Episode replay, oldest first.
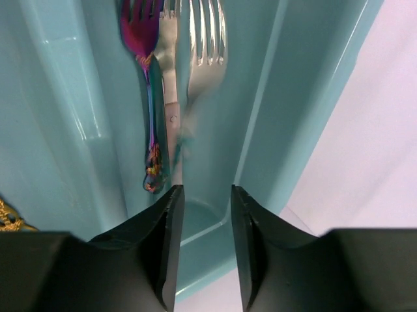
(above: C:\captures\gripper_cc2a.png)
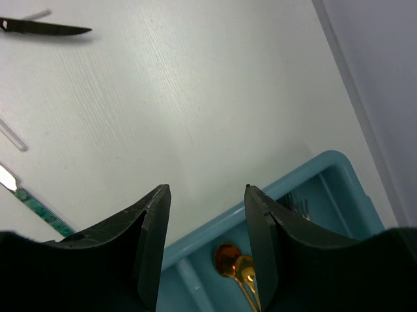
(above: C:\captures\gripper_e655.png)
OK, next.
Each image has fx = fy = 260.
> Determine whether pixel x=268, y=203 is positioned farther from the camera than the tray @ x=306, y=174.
No
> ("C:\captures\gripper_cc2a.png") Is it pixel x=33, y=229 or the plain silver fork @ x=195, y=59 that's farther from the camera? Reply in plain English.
Comparing how far pixel x=33, y=229 and the plain silver fork @ x=195, y=59 are from the camera, the farther is pixel x=33, y=229.
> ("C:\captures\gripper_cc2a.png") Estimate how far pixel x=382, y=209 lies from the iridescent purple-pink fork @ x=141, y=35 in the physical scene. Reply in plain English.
The vector from the iridescent purple-pink fork @ x=141, y=35 to pixel x=382, y=209 has a length of 30.8 cm.
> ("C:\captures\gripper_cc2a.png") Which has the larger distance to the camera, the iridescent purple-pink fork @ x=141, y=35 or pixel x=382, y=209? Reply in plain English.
Between the iridescent purple-pink fork @ x=141, y=35 and pixel x=382, y=209, the more distant from the lens is pixel x=382, y=209.
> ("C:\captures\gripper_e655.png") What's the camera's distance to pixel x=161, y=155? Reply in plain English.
The depth of pixel x=161, y=155 is 37.7 cm.
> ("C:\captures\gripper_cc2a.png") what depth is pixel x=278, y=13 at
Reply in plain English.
Relative to the camera, pixel x=278, y=13 sits at a depth of 14.3 cm.
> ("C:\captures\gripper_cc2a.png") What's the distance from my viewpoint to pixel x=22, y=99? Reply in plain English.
Pixel x=22, y=99 is at a depth of 13.6 cm.
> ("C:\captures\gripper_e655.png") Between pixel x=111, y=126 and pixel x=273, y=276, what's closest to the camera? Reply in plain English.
Of pixel x=273, y=276 and pixel x=111, y=126, the one nearer the lens is pixel x=273, y=276.
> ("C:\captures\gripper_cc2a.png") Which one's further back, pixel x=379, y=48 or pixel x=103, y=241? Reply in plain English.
Ranking pixel x=379, y=48 and pixel x=103, y=241 by depth, the farther comes out as pixel x=379, y=48.
